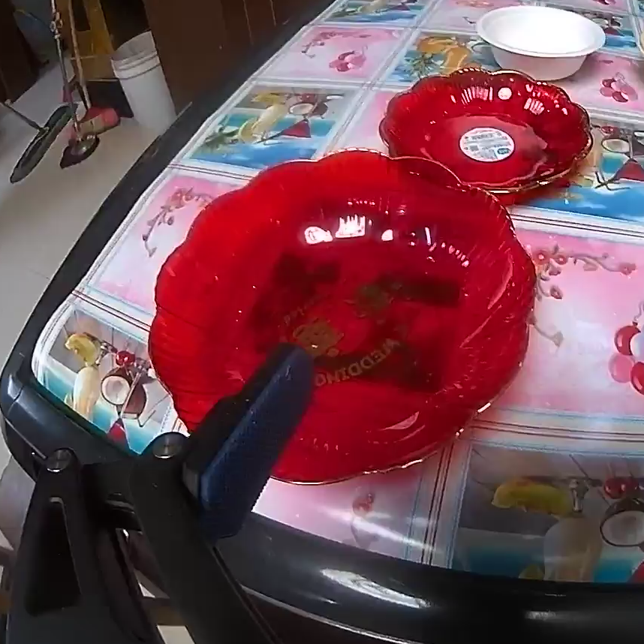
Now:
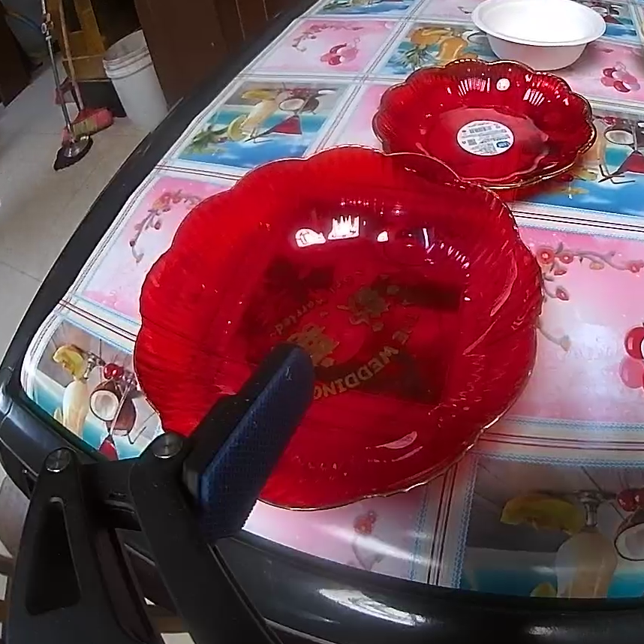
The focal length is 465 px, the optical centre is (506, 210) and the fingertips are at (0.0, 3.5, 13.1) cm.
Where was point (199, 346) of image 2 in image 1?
[210, 335]
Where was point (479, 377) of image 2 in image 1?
[475, 368]
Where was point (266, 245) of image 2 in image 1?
[276, 242]
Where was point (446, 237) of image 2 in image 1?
[447, 237]
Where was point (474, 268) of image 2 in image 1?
[473, 266]
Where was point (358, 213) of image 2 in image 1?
[364, 213]
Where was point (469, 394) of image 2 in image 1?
[464, 383]
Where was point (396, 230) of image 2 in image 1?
[400, 230]
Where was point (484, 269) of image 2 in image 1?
[482, 268]
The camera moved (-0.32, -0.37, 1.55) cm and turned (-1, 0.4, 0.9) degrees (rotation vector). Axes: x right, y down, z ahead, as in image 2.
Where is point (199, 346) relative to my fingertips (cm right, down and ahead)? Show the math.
Match in image 1: (210, 335)
Lens distortion: too large to triangulate
Estimated depth: about 20.0 cm
Right of the camera: about -16.4 cm
Down from the camera: about 7.3 cm
From the fingertips = (right, down, depth) - fingertips = (-16.4, 7.3, 20.0) - (0.0, 3.5, 13.1) = (-16.4, 3.8, 6.9) cm
Between the fingers? no
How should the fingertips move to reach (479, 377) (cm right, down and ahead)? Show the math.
Match in image 1: (475, 368)
Lens distortion: too large to triangulate
Estimated depth: about 21.0 cm
Right of the camera: about -1.3 cm
Down from the camera: about 7.9 cm
From the fingertips = (right, down, depth) - fingertips = (-1.3, 7.9, 21.0) - (0.0, 3.5, 13.1) = (-1.3, 4.4, 7.9) cm
Between the fingers? no
